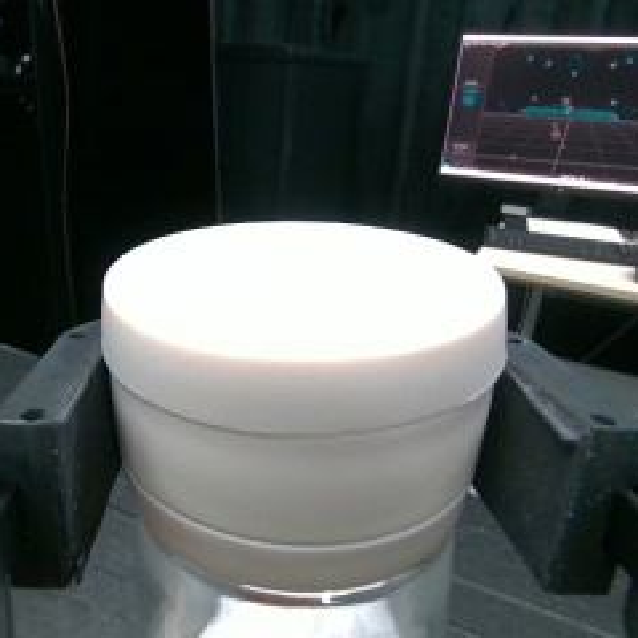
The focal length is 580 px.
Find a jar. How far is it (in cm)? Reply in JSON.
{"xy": [301, 400], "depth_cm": 6.2}
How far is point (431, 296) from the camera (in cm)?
7.3
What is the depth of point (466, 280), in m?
0.079
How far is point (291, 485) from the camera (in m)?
0.066
